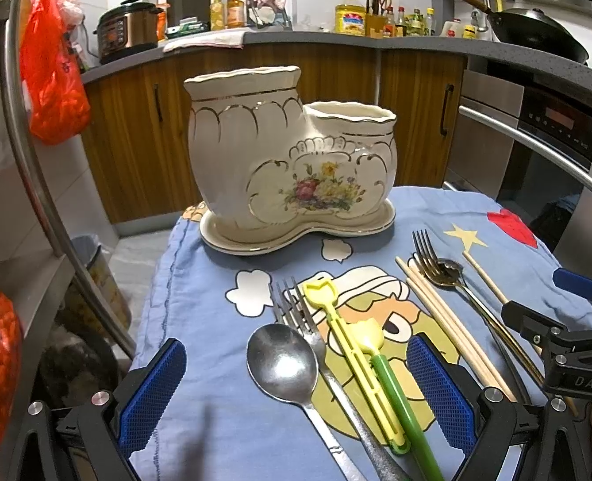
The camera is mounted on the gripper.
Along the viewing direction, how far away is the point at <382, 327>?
178 millimeters
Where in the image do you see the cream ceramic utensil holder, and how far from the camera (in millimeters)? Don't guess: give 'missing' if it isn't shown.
<292, 165>, 184 millimeters
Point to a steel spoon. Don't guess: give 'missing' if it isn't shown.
<288, 369>
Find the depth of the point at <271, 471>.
101 millimeters
